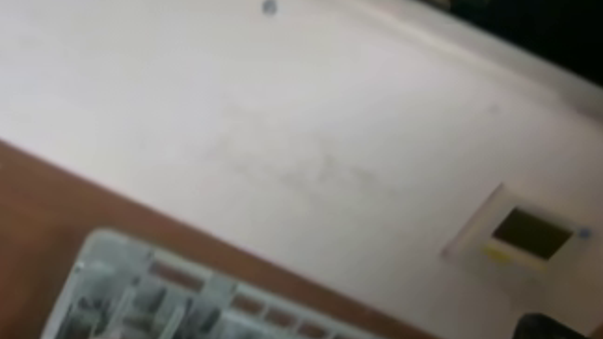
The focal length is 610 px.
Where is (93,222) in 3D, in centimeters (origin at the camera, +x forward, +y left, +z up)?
(75.7, 26.8, -6.9)

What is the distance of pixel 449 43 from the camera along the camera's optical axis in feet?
2.25

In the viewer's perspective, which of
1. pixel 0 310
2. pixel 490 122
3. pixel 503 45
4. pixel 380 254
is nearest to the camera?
pixel 0 310

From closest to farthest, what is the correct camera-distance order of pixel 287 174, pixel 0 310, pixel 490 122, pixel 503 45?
pixel 0 310 < pixel 503 45 < pixel 490 122 < pixel 287 174

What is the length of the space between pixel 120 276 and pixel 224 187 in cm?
20.8

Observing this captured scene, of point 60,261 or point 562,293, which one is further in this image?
point 562,293

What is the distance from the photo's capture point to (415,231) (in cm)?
82.8

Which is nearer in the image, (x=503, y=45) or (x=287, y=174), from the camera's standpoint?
(x=503, y=45)

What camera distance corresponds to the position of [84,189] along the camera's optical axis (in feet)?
2.60

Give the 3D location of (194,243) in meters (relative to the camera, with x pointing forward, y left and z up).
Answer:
(0.824, 0.148, -0.100)

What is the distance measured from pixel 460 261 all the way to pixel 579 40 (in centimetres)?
31.6

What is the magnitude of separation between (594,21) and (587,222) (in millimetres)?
257

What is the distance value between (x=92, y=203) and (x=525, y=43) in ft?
1.84

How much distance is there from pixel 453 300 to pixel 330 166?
0.892 ft

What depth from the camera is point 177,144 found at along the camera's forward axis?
77.1 cm

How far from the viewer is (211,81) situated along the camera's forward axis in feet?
2.36

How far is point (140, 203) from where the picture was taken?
0.83 m

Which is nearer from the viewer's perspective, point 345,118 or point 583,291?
point 345,118

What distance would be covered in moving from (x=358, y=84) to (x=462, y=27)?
127 millimetres

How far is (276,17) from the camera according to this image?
0.67 metres

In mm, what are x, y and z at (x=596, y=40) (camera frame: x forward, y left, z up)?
(686, -309, 140)

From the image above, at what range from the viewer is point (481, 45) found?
26.98 inches

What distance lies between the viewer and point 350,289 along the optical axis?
889 mm
